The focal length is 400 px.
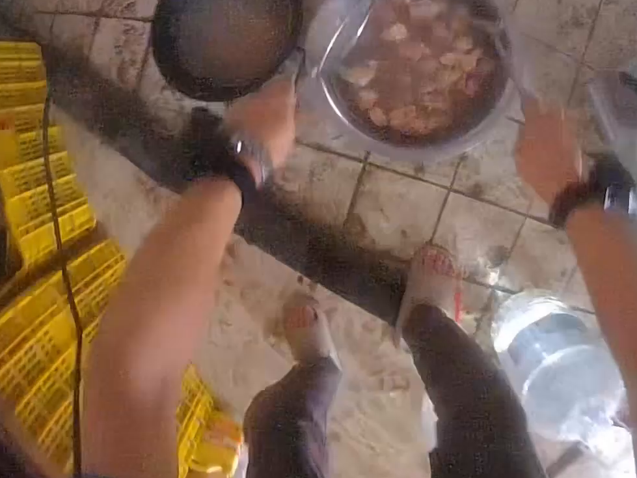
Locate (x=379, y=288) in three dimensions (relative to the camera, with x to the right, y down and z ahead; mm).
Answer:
(146, 121, 960)

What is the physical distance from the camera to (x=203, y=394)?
1057mm

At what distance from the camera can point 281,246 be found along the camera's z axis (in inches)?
37.53

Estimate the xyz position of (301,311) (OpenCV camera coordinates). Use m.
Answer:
(-0.043, 0.173, 0.958)

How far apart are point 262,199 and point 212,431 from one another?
2.241 ft

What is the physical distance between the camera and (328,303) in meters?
0.98

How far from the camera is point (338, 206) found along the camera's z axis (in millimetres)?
917

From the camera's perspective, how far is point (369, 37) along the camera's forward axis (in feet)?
2.40

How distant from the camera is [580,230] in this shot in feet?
1.08

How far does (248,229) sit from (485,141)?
1.908 ft

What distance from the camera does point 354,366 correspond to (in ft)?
3.35

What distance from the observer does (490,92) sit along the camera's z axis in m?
0.75

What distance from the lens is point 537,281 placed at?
0.96 meters

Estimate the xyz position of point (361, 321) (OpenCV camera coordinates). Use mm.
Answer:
(103, 205, 980)
